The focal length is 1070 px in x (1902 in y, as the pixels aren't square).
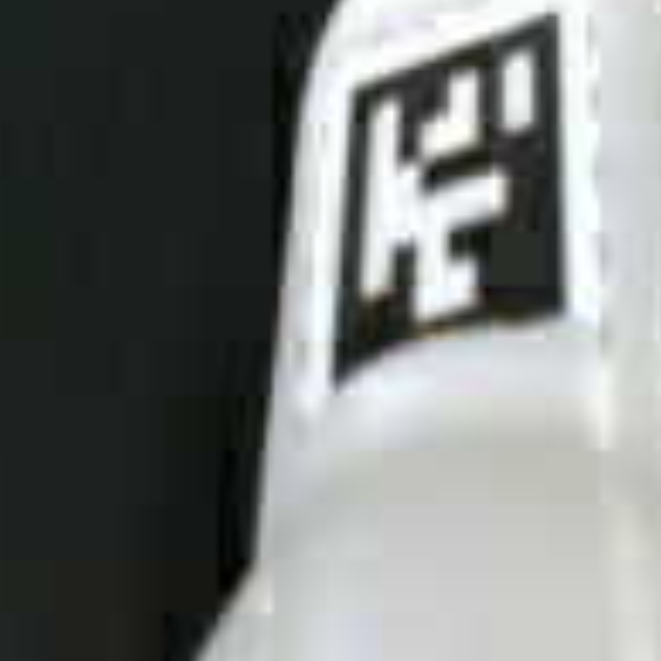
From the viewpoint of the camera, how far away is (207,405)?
13.3 centimetres

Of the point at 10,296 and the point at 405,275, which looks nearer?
the point at 405,275

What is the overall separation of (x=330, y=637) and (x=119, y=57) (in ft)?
0.309

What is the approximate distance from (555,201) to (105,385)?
0.226 ft

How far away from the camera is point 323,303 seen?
0.293 ft

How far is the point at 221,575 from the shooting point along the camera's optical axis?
12.6 centimetres

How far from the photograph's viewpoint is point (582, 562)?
0.065 metres

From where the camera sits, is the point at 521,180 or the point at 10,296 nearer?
the point at 521,180

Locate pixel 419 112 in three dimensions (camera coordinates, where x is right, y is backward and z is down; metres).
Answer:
(0.008, -0.092, -0.011)

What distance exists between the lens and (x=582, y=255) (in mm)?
81

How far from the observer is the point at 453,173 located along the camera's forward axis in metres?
0.087

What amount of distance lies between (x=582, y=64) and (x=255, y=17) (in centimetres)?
7.0

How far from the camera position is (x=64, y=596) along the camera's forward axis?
12.7 centimetres

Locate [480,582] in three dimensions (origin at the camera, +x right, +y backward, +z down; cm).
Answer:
(0.9, -6.5, 0.9)

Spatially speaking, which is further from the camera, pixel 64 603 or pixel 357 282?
pixel 64 603

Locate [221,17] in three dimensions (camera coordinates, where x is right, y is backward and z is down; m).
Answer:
(-0.015, -0.151, -0.025)

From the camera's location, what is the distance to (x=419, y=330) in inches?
3.21

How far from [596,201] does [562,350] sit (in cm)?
1.0

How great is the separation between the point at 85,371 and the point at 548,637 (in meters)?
0.085

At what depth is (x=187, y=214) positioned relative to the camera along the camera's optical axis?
14.2 centimetres
